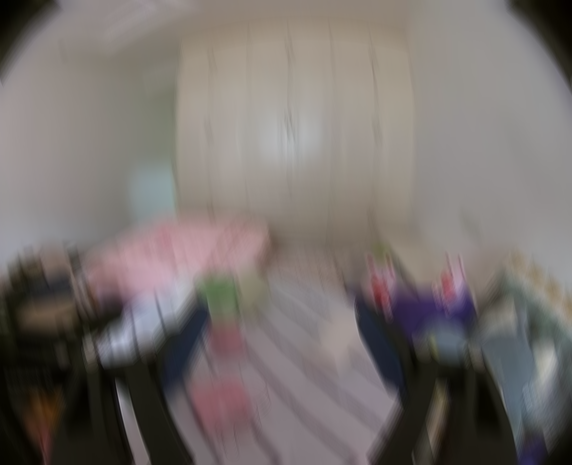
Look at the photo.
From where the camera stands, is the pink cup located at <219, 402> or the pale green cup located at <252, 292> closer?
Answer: the pink cup
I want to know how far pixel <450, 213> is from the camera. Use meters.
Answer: 1.169 m
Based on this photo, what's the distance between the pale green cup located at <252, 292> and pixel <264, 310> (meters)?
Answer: 0.059 m
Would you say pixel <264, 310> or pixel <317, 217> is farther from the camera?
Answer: pixel <317, 217>
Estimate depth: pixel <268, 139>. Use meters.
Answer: 1.842 m
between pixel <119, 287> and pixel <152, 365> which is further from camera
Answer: pixel <119, 287>
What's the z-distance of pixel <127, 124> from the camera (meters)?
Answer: 2.145 m
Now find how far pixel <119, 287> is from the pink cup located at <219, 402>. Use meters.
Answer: 1.062 m
